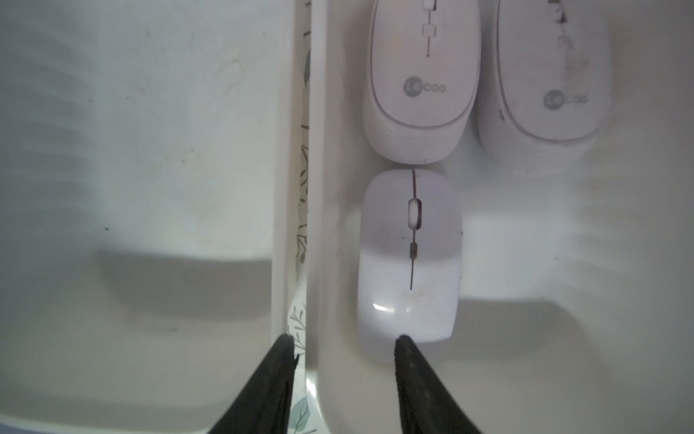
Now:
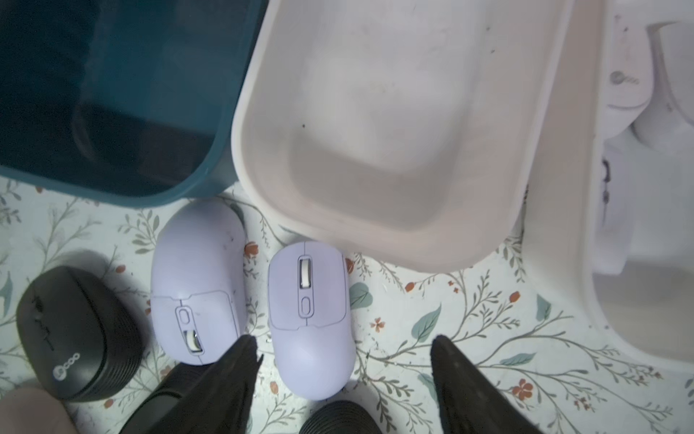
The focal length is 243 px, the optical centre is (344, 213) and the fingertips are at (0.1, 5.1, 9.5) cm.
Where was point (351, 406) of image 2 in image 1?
out of view
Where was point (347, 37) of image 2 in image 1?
[121, 103]
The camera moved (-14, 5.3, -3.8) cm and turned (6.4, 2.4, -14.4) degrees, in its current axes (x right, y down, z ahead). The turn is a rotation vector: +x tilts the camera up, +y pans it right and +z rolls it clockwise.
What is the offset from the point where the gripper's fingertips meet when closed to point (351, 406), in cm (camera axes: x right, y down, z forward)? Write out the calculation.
Same point in image 1: out of view, so can't triangulate
Estimated depth ≈ 18.5 cm
Right of the camera ≈ 0.6 cm
Down from the camera ≈ 13.7 cm
From the fingertips = (right, down, depth) − fingertips = (0.6, 13.7, 18.5) − (0.1, 5.1, 9.5) = (0.5, 8.6, 9.0) cm
Between the fingers? no
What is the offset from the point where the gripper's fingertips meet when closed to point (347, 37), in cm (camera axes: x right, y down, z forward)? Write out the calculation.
Same point in image 1: (121, 103)
Lens distortion: small
Corrected for the turn = (121, 103) rotated by (-6.4, -2.4, 14.4) degrees = (146, 79)
Parallax in x = 146 − 347 = -201 px
Pixels from centre = 146 − 344 = -198 px
Depth = (focal length × move right − pixels from centre × move ahead) / parallax = (243 × (-14) − (-198) × (-3.8)) / (-201) = (-3402 − 752.4) / (-201) = -4154.4 / (-201) = 20.7 cm
Right of the camera ≈ 0.3 cm
Down from the camera ≈ -14.0 cm
From the fingertips = (right, down, depth) − fingertips = (0.3, -14.0, 20.7) − (0.1, 5.1, 9.5) = (0.2, -19.1, 11.2) cm
Between the fingers? no
